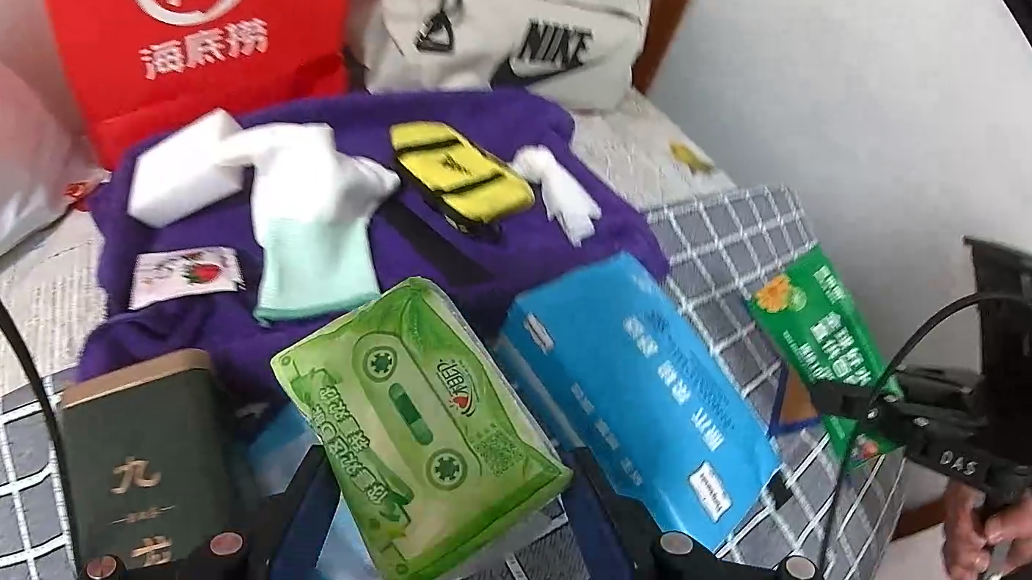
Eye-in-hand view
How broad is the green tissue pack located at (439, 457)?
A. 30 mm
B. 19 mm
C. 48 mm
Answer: C.
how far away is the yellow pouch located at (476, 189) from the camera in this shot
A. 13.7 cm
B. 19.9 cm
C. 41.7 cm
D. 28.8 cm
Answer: D.
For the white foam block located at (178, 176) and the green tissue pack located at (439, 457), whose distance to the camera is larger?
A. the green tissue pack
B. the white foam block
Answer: B.
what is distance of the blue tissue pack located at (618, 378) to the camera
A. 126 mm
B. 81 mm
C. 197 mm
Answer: C.
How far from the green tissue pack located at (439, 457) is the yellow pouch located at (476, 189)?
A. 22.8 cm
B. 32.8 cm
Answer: A.
